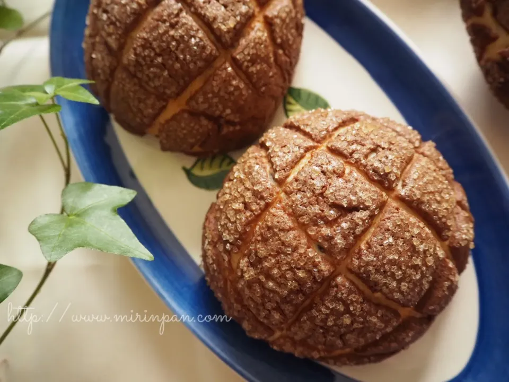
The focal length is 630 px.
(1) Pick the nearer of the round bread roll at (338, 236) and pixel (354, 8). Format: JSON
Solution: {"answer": "round bread roll at (338, 236)"}
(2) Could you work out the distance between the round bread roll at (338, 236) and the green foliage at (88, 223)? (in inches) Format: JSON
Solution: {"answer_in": 3.5}
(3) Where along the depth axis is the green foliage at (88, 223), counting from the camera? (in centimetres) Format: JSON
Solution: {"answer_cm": 22.3}
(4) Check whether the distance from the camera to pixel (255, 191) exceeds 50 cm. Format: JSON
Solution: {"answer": false}
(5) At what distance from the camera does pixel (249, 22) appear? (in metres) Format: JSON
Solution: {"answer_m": 0.256}
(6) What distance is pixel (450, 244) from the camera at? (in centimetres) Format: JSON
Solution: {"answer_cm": 24.2}
